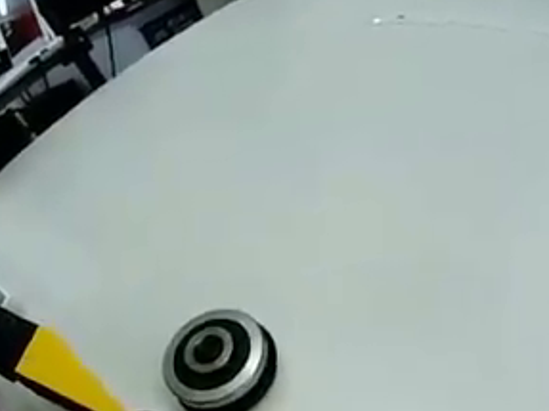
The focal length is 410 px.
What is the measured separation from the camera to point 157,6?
1.75 meters

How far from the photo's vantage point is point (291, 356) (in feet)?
0.50

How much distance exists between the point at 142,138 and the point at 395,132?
0.751 feet

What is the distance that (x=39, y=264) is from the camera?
256 mm

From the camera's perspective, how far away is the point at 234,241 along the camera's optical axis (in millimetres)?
215

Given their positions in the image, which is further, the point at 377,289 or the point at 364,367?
the point at 377,289

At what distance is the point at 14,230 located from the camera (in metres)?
0.32

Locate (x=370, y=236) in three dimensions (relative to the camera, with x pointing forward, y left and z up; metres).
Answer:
(0.192, -0.047, -0.014)

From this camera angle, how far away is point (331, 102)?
0.31 m

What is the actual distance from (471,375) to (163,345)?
0.13 meters

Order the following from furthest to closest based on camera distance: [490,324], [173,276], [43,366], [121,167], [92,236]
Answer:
1. [121,167]
2. [92,236]
3. [173,276]
4. [490,324]
5. [43,366]

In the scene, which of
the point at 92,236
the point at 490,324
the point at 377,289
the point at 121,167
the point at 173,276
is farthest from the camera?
the point at 121,167

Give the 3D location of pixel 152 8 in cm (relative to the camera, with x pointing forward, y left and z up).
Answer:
(173.1, 52.5, 97.1)

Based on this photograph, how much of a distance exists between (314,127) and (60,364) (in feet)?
0.74

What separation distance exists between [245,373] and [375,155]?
0.16 metres

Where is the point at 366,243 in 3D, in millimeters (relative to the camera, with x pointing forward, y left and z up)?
(189, -44, -17)

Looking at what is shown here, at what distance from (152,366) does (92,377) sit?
48 millimetres

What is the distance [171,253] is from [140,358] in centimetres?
6.8

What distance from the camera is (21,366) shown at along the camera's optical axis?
0.11m

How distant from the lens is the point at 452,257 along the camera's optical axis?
0.555ft

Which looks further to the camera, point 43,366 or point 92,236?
point 92,236

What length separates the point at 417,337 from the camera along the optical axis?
14.5cm

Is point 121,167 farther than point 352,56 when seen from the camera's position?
No
